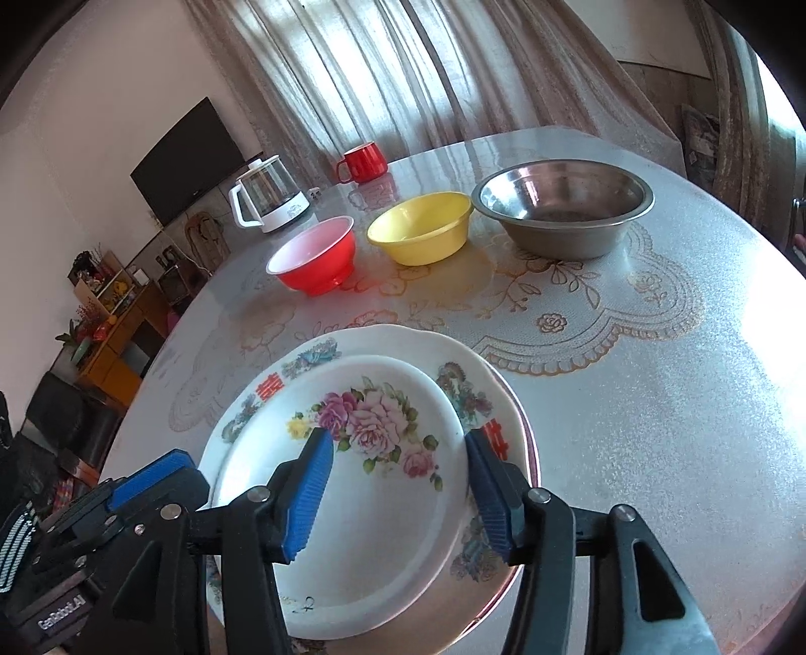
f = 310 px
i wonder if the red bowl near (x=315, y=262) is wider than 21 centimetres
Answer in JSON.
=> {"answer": false}
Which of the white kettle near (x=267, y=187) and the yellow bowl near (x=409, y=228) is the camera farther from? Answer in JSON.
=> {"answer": "white kettle"}
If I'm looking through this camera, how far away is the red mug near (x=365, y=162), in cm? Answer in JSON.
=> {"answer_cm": 61.4}
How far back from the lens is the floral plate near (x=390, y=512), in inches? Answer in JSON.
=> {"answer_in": 5.3}
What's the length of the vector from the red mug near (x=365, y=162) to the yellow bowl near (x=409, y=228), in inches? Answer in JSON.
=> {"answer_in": 16.2}
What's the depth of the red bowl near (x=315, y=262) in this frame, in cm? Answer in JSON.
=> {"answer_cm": 29.5}
